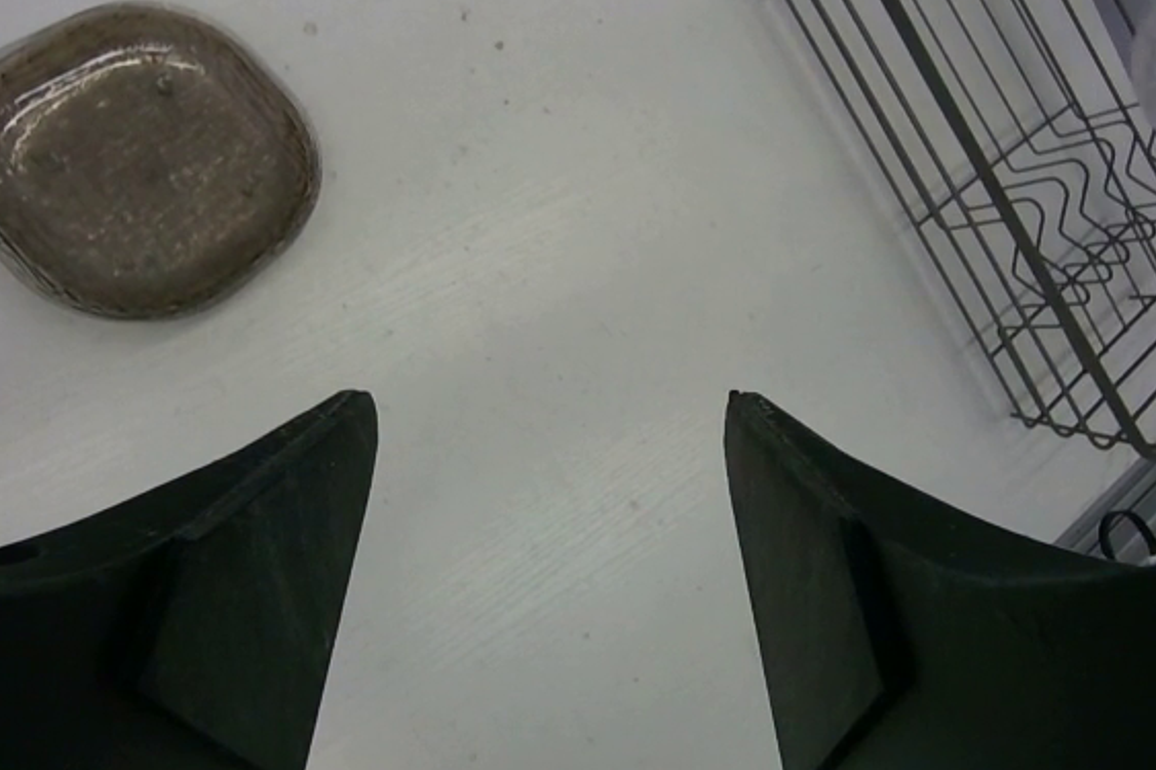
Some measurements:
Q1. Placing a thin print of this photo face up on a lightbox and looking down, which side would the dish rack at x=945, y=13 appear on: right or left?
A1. right

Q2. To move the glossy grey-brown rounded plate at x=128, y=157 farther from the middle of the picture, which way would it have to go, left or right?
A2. left

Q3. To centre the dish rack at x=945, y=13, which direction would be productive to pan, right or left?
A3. right

